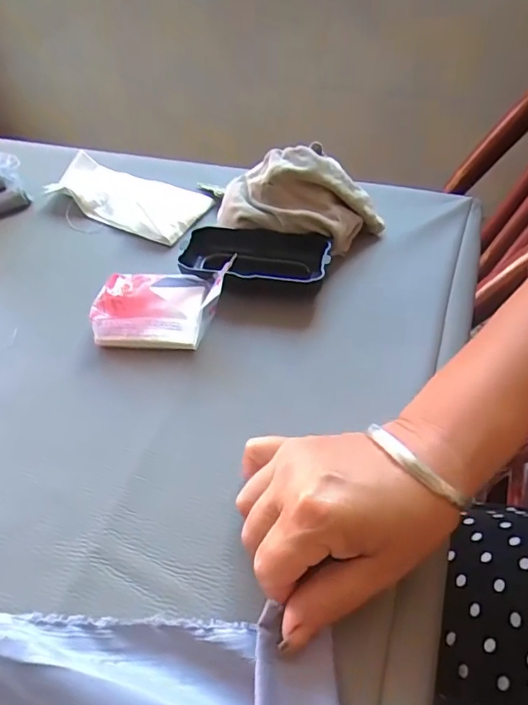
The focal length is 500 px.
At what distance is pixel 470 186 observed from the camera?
2.787 ft

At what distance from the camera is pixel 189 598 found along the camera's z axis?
0.253m

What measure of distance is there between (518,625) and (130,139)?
184.0 centimetres

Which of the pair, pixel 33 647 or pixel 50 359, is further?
pixel 50 359

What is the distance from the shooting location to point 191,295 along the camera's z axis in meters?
0.375

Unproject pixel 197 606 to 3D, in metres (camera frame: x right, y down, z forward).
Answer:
(-0.033, 0.128, 0.251)

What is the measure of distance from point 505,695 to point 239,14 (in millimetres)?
1222

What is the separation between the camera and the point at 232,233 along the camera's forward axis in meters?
0.398

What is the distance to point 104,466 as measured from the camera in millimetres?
303

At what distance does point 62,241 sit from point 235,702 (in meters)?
0.378

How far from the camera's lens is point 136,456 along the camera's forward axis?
307 mm

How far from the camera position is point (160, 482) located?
0.295 m

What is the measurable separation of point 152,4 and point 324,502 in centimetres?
129.9

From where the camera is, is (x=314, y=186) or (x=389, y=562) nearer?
(x=389, y=562)

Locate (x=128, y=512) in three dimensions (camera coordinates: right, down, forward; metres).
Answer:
(-0.077, 0.091, 0.283)

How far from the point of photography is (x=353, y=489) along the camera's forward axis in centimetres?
21.2

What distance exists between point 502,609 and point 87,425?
11.11 inches

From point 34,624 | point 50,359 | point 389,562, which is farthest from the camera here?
point 50,359

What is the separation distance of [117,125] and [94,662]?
177.8cm

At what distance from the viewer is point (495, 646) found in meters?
0.296

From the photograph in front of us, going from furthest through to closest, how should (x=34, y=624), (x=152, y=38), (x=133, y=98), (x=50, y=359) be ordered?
(x=133, y=98), (x=152, y=38), (x=50, y=359), (x=34, y=624)

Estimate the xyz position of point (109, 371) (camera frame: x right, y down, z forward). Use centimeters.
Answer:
(-10.8, 1.3, 34.9)

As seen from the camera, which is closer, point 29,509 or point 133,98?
point 29,509
